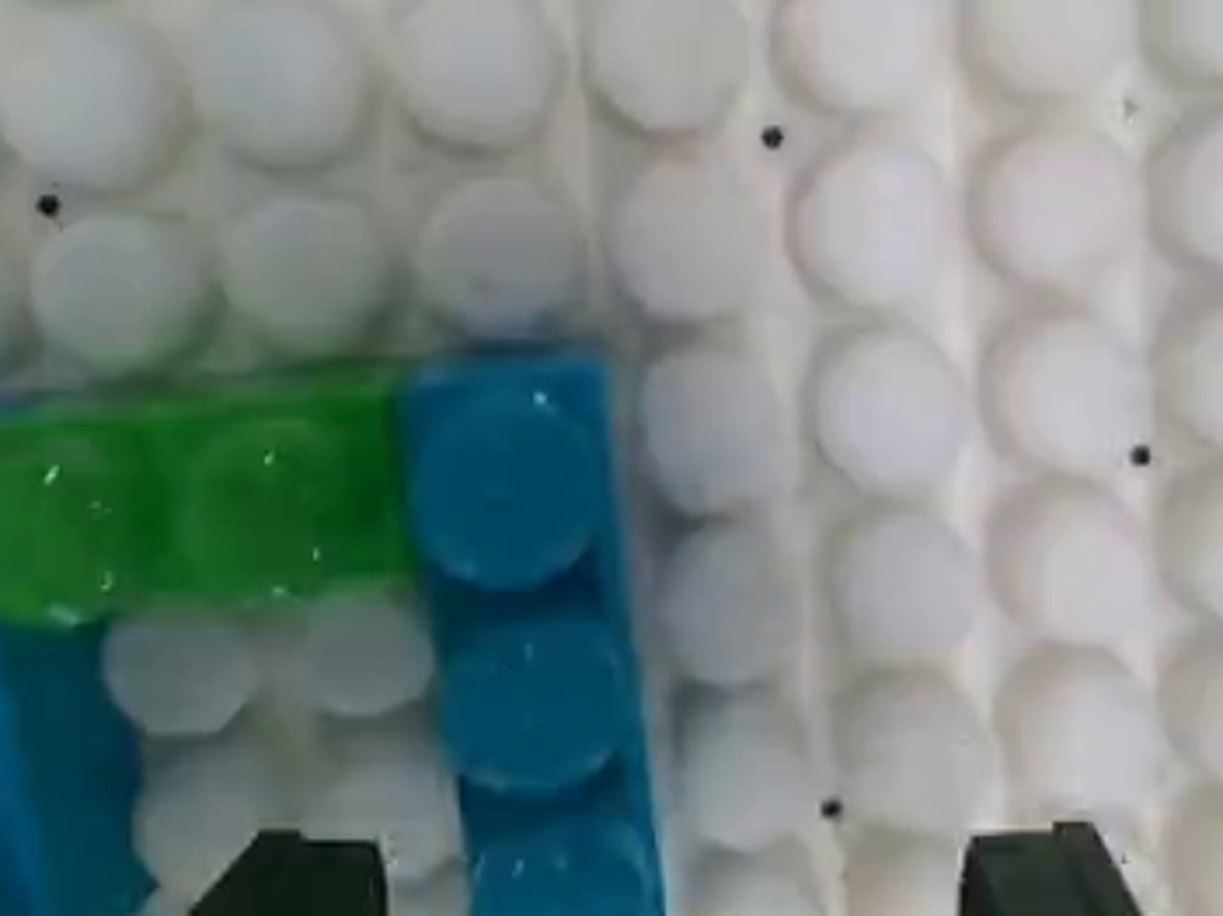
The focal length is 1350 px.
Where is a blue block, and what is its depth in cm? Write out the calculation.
Position in the image: (506, 437)
Endpoints: (439, 681), (636, 658)
Size in the image = sqrt((636 - 439)^2 + (681 - 658)^2) = 198 px
True size: about 2.9 cm
Depth = focal length * true size / size in the image = 1350 * 2.9 / 198 = 19.8 cm
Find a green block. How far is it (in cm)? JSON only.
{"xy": [245, 489], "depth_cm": 18.7}
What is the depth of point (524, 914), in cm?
19.9
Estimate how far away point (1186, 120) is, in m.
0.230
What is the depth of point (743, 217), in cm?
22.2
